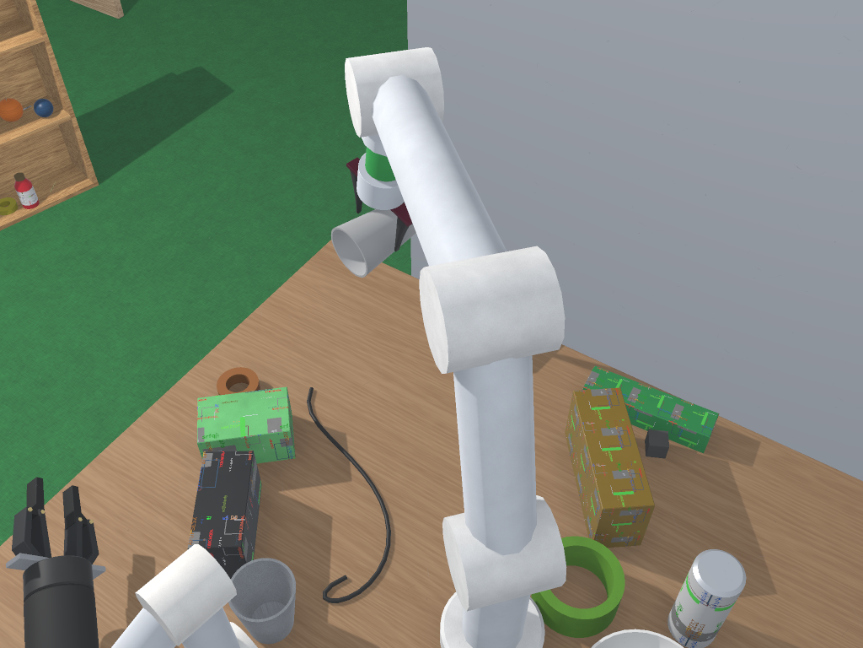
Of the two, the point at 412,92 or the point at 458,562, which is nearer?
the point at 458,562

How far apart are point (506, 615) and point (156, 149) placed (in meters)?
2.61

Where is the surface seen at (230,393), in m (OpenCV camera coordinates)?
(-0.272, 0.094, 1.184)

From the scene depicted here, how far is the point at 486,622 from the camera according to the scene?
0.87 metres

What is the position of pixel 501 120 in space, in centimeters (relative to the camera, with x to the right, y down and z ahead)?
(11.1, -32.5, 139.7)

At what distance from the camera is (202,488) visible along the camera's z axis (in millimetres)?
1016

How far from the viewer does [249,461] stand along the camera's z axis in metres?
1.04

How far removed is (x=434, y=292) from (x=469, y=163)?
0.87 meters

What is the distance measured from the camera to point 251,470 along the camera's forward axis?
103.8 centimetres

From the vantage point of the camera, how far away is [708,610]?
89.6 cm

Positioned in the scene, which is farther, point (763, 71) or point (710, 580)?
point (763, 71)

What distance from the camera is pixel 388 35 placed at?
362.4cm

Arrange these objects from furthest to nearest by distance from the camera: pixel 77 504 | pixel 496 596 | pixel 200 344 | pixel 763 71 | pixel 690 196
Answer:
1. pixel 200 344
2. pixel 690 196
3. pixel 763 71
4. pixel 77 504
5. pixel 496 596

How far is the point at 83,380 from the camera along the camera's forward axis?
7.767 ft

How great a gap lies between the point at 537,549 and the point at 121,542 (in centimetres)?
54.0

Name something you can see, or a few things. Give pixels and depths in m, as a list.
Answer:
- box (248, 424): 1.097 m

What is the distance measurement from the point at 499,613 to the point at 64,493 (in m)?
0.53

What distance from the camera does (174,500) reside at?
109.2cm
